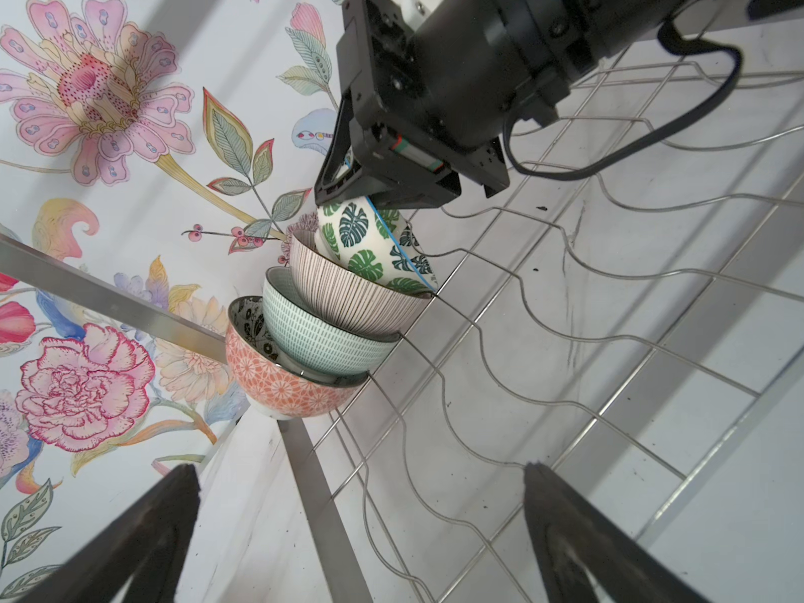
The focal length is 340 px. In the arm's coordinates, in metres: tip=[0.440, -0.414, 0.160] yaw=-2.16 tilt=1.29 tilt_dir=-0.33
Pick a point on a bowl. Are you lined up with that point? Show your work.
Bowl: at (327, 348)
Spot straight below the gripper: (541, 545)
Offset right in the image ~ -0.066 m
Offset up in the image ~ 0.095 m
Image right, in the arm's axes = (cos(yaw), sin(yaw)) = (cos(-2.16), sin(-2.16)) = (-0.556, -0.831)
Image up, in the arm's axes = (-sin(yaw), cos(yaw)) = (0.831, -0.556)
Move = offset right * image right + offset up * image up = -0.066 * (-0.556, -0.831) + 0.095 * (0.831, -0.556) = (0.116, 0.002) m
Goal = tip + move = (0.440, -0.414) + (0.116, 0.002) = (0.556, -0.412) m
Length of the move = sqrt(0.116**2 + 0.002**2) = 0.116 m
Lined up (within 0.02 m)? 0.116 >= 0.02, so no
